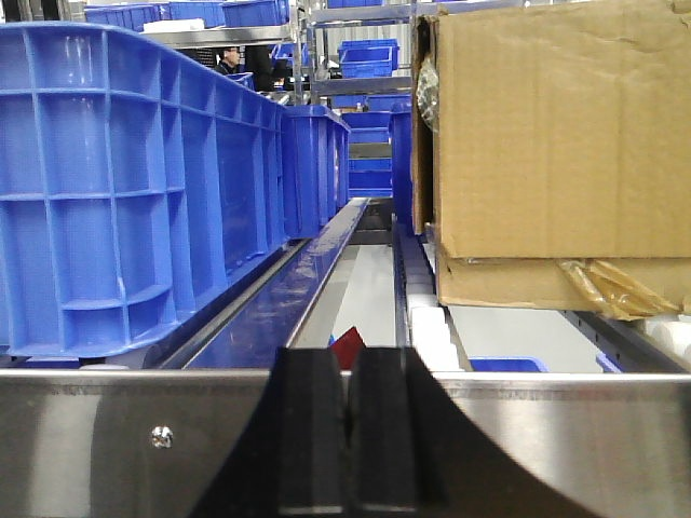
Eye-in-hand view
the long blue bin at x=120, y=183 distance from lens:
273 mm
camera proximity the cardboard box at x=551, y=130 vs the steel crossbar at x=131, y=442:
The steel crossbar
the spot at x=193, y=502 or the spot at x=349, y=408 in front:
The spot at x=349, y=408
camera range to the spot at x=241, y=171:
472 mm
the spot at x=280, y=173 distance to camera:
625 mm
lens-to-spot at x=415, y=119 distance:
369 mm
